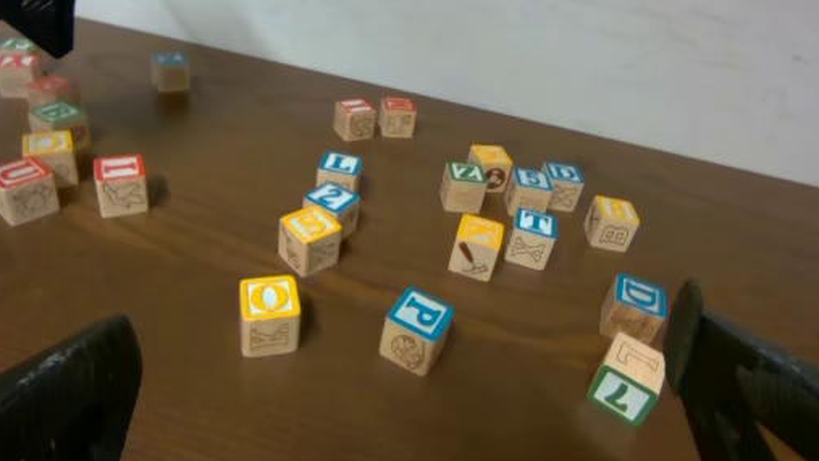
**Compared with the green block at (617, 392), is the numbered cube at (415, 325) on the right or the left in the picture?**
left

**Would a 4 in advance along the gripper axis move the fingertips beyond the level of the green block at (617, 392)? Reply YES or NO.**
NO

